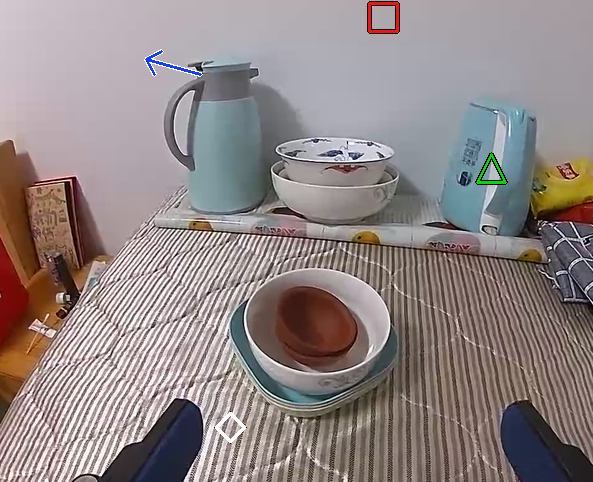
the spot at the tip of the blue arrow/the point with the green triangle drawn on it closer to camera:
the point with the green triangle drawn on it
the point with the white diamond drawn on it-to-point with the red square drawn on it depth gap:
251 mm
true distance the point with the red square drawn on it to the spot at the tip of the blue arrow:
428 mm
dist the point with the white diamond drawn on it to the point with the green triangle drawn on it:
475 mm
